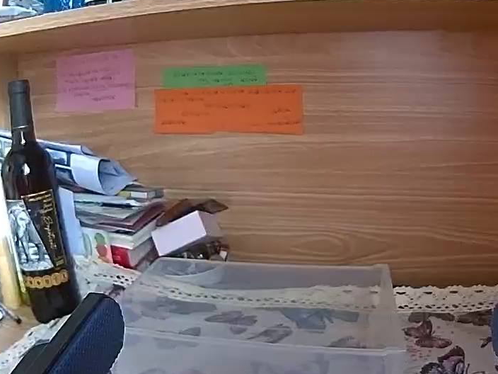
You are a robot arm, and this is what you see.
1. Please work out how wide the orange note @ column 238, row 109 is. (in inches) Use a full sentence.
The orange note @ column 238, row 109 has a width of 2.3 inches.
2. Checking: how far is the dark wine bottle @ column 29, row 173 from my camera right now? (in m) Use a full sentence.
From where the picture was taken, the dark wine bottle @ column 29, row 173 is about 0.414 meters away.
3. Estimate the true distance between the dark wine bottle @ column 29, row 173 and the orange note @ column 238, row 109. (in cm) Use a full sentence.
The actual distance between the dark wine bottle @ column 29, row 173 and the orange note @ column 238, row 109 is close to 27.6 centimeters.
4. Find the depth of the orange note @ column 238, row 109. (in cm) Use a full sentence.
In this image, the depth of the orange note @ column 238, row 109 is roughly 56.0 centimeters.
